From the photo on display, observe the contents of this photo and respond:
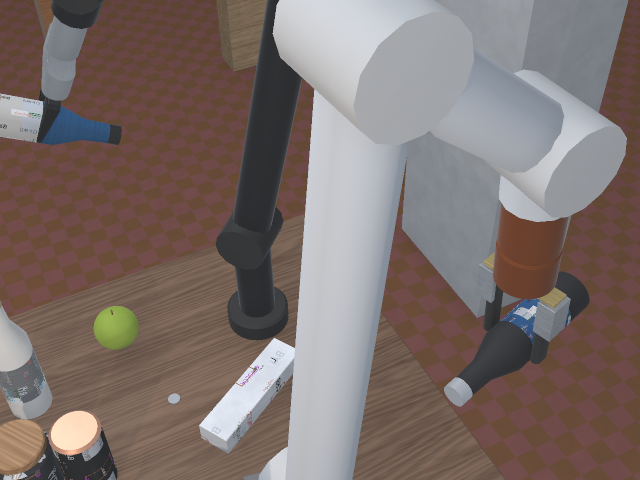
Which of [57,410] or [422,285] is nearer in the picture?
[57,410]

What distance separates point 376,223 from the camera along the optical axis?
68.0 centimetres

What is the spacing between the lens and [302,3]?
595mm

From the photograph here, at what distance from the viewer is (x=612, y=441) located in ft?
6.769

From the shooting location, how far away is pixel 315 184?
0.670 m

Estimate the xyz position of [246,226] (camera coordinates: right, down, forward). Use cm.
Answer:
(-10.3, -1.9, 116.3)

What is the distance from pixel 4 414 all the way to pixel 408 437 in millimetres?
591

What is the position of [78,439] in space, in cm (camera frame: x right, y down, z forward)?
(-30.4, 25.1, 104.7)

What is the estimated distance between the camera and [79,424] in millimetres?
1063

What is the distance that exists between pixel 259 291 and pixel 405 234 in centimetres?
139.4

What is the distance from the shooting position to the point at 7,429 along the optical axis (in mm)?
1081

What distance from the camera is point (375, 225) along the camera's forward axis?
0.681 m

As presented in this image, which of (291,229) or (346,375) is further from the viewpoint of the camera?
(291,229)

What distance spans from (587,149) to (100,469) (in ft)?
2.391

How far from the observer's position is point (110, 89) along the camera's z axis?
3207 mm

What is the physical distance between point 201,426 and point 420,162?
1.361 metres

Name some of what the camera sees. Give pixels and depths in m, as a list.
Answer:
- box [249, 396]: 1.197 m
- can [82, 447]: 1.040 m

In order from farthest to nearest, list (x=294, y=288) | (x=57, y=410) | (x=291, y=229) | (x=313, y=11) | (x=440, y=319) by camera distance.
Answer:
(x=440, y=319) → (x=291, y=229) → (x=294, y=288) → (x=57, y=410) → (x=313, y=11)
